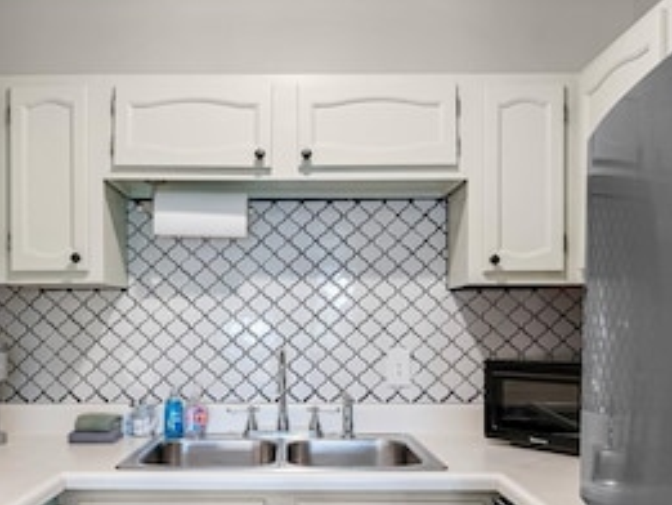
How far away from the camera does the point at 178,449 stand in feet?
7.27

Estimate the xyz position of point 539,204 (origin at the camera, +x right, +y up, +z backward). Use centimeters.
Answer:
(63, 14, -218)

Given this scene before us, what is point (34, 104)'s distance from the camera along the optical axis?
2.12m

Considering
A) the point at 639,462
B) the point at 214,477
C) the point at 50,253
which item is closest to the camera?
the point at 639,462

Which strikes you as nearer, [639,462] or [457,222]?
[639,462]

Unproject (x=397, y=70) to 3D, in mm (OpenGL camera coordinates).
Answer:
(206, 636, -2496)

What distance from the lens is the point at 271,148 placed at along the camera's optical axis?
2142 mm

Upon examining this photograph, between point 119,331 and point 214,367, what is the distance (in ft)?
1.21

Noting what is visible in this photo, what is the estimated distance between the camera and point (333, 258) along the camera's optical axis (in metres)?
2.41

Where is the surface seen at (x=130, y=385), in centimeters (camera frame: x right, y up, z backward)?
(-75, -48, -230)

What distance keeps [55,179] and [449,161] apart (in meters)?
1.25

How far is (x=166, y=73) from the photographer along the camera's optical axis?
241cm

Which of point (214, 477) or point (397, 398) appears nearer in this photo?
point (214, 477)

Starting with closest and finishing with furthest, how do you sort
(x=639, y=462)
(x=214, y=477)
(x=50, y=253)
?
(x=639, y=462)
(x=214, y=477)
(x=50, y=253)

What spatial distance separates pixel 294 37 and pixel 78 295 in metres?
1.21

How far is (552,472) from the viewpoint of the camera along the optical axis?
1751mm

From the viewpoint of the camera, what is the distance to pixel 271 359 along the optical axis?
235 cm

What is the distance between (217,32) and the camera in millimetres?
2457

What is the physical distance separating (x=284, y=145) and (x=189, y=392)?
92cm

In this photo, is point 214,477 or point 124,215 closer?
point 214,477

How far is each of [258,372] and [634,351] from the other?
71.0 inches

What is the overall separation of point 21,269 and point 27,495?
2.82 feet

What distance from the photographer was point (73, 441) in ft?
6.80
